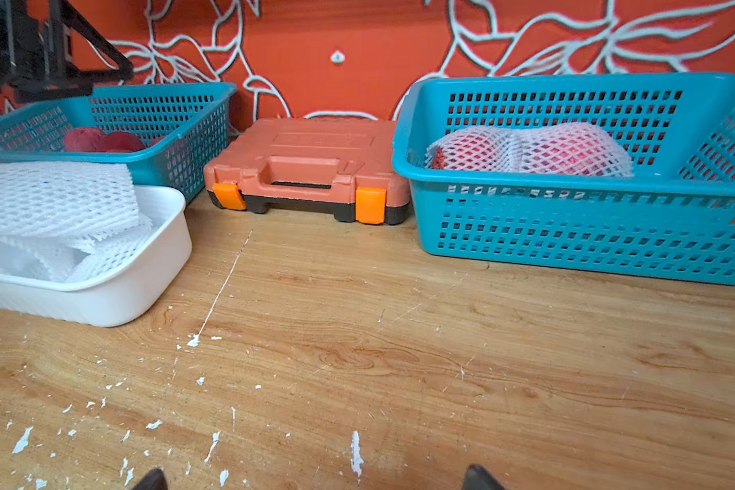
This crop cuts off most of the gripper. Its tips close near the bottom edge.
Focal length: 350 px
Q: Figure out whether the white tub near (130, 301) lies left or right of the hand. Answer in JSON.
A: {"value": "left"}
Q: Figure out whether the orange case near (303, 171) lies left or right of the hand. Answer in JSON.
A: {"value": "left"}
Q: in the cam frame, jaws up or down toward the orange case near (303, 171)
Answer in JSON.
A: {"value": "up"}
Q: How far does the hand need to go straight ahead to be even with the white tub near (130, 301)? In m, please. Answer in JSON.
A: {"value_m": 0.228}
Q: Robot self-check: advance 0.18 metres in gripper direction; still short of the orange case near (303, 171)? Answer in JSON.
A: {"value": true}
